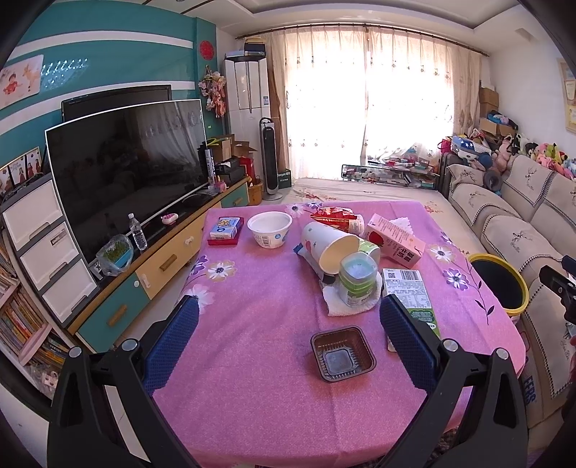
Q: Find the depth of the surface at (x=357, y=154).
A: Roughly 108.0 inches from the viewpoint.
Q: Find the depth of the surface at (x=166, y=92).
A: Roughly 54.2 inches from the viewpoint.
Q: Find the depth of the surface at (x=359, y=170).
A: Roughly 102.0 inches from the viewpoint.
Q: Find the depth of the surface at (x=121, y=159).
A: Roughly 43.6 inches from the viewpoint.
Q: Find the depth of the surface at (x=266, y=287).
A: Roughly 14.7 inches from the viewpoint.
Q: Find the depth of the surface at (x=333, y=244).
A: Roughly 12.7 inches from the viewpoint.
